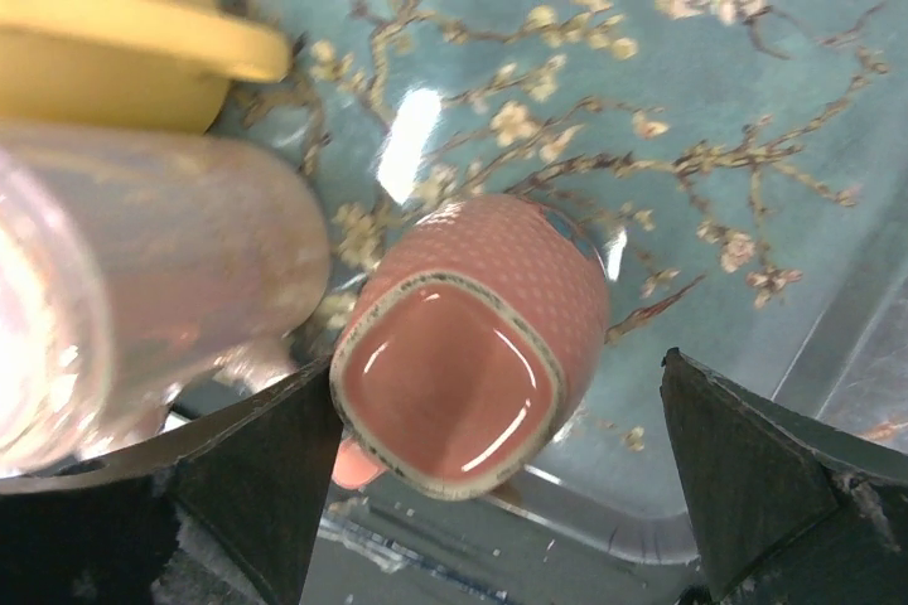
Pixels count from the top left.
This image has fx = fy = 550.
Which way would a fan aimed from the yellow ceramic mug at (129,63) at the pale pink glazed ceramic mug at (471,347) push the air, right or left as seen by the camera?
right

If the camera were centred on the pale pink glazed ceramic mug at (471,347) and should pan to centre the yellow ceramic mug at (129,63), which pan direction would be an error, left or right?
right

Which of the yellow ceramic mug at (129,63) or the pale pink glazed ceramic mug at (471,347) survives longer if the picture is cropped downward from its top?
the pale pink glazed ceramic mug

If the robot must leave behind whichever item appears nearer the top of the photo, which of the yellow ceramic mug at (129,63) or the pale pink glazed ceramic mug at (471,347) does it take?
the pale pink glazed ceramic mug

